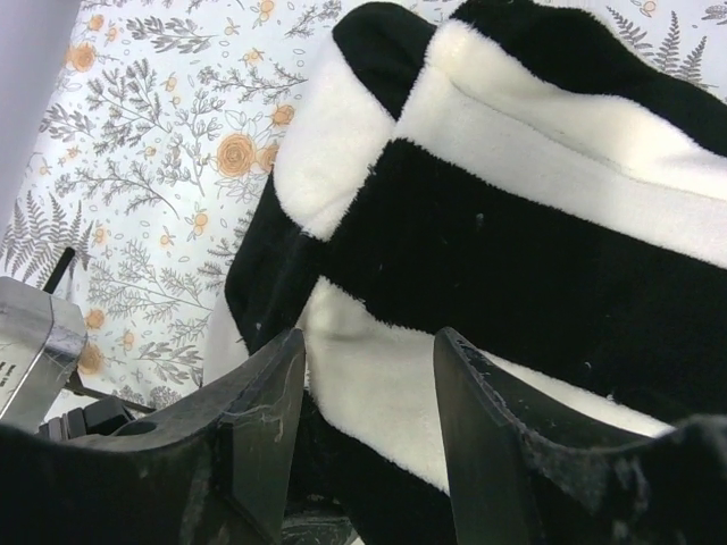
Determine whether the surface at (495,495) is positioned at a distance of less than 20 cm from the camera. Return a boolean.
True
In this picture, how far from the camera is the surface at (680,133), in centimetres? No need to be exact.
19 cm.
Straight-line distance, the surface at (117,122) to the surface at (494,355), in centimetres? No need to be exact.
46 cm.
